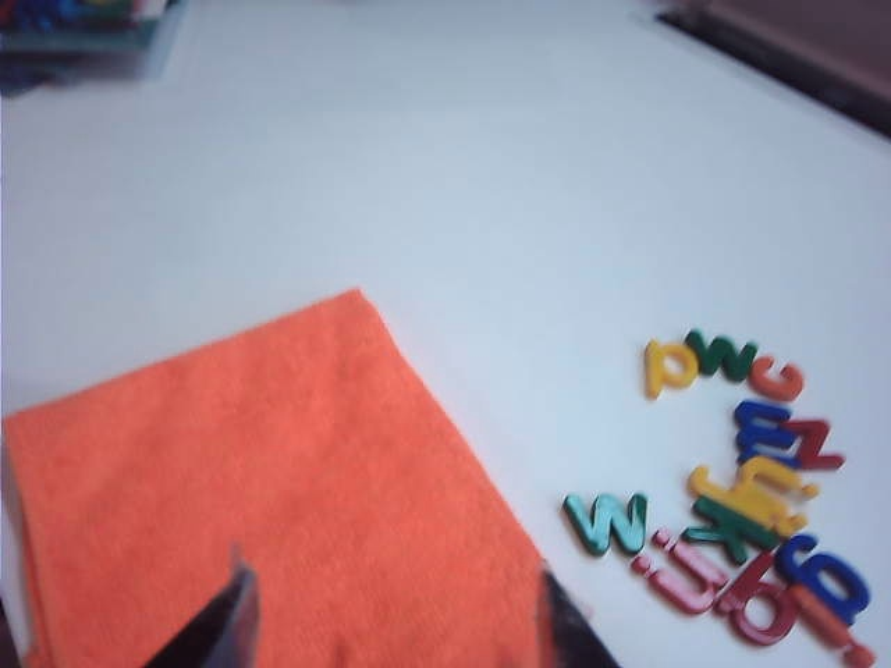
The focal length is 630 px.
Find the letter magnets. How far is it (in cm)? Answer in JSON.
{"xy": [738, 487], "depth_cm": 25.5}
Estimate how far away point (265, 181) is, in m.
0.380
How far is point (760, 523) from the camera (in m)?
0.244
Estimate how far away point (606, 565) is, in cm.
23.8
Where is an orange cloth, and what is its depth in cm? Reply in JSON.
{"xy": [266, 517], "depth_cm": 22.9}
